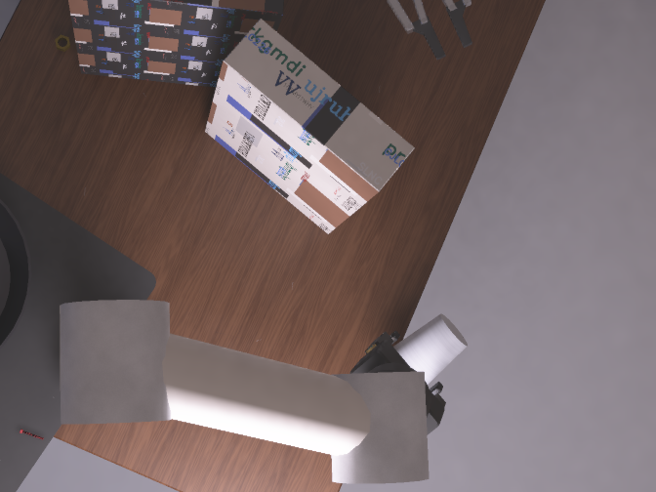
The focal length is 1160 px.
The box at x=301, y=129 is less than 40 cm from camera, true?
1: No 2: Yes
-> 1: No
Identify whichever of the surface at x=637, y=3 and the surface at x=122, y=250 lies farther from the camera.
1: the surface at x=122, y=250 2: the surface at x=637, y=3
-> 2: the surface at x=637, y=3
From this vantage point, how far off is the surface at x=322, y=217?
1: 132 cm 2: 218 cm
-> 1: 132 cm
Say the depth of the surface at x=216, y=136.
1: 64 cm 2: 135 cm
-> 2: 135 cm
